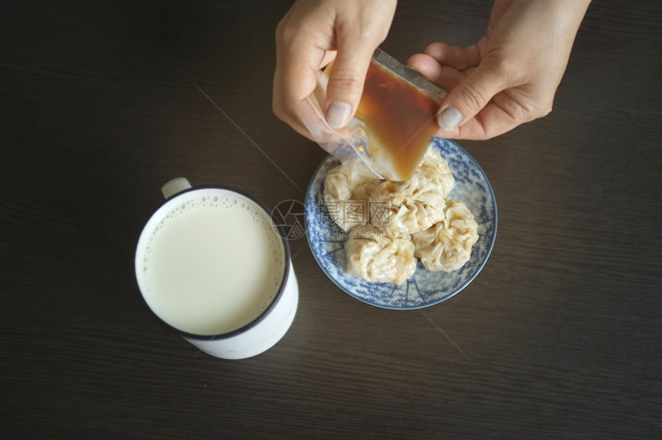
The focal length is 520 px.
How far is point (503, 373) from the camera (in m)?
0.393
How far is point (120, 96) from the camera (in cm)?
44.1
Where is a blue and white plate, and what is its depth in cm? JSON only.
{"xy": [422, 278], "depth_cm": 39.4}
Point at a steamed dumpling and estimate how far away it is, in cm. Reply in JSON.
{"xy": [407, 205], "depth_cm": 37.7}
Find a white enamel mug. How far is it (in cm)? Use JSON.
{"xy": [217, 270], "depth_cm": 32.3}
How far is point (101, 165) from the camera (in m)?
0.429
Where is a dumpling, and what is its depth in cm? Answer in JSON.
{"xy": [448, 239], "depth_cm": 38.2}
